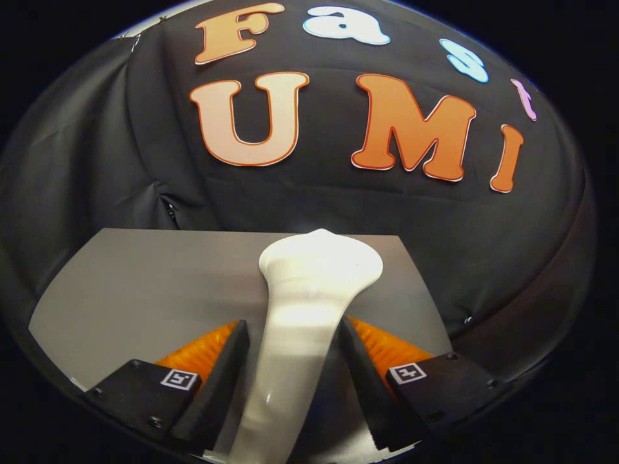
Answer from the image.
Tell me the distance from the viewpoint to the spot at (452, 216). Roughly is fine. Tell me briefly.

Estimated at 56 centimeters.

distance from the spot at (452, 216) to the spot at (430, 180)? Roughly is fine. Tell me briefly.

roughly 17 centimeters

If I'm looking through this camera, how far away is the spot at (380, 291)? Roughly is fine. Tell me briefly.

I'd say 19 centimeters.

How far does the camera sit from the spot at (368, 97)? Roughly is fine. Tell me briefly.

I'd say 41 centimeters.

